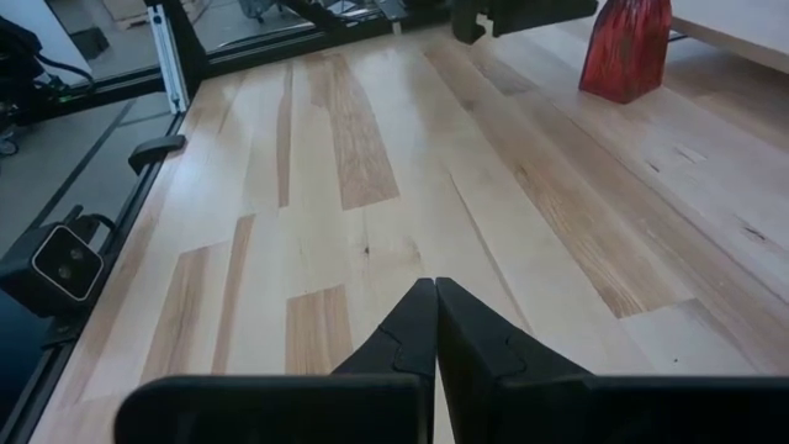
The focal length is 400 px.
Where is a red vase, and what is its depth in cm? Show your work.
Pixel: (629, 42)
Endpoints: (589, 42), (664, 55)
Span in the image = sqrt((664 - 589)**2 + (55 - 42)**2) = 76 px
Physical span ~ 6.5 cm
Distance = focal length * physical span / span in the image = 400 * 6.5 / 76 = 34.2 cm
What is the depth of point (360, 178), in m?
0.340
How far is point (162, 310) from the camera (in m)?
0.267
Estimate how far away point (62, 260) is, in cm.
26.3
